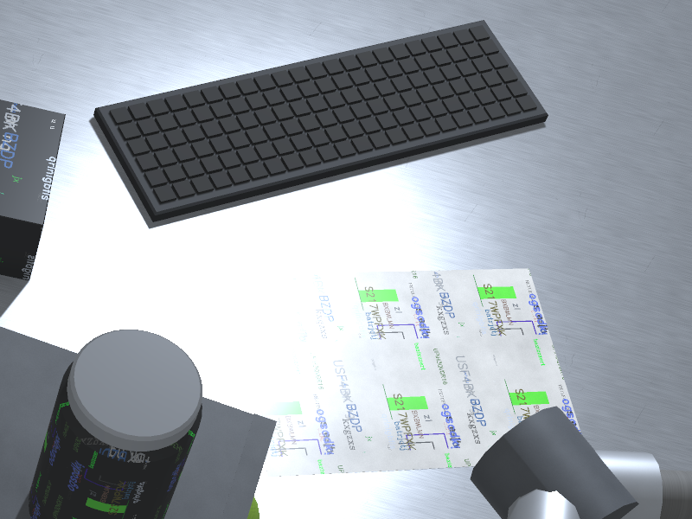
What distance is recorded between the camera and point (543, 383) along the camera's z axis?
6.704 feet

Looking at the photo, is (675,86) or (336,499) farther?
(675,86)

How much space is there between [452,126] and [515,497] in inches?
25.35

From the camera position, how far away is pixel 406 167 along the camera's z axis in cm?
215.9

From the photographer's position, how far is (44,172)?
193.9 cm

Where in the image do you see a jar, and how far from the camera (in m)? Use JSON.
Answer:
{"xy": [118, 430], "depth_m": 1.302}

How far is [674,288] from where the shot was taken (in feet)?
7.07

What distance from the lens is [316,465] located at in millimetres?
1926

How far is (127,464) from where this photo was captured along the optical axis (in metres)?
1.32

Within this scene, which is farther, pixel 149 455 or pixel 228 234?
pixel 228 234

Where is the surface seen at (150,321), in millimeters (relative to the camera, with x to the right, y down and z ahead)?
(-170, 54, 1972)

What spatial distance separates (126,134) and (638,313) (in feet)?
1.65

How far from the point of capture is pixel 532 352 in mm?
2062

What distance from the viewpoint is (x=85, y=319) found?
195.6 centimetres

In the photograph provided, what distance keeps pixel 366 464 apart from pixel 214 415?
17.84 inches

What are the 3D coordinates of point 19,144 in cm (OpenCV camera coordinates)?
(-28.0, -9.9, 195.1)

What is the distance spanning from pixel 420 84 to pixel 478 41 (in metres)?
0.10

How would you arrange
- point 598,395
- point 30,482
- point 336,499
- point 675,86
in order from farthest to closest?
point 675,86, point 598,395, point 336,499, point 30,482
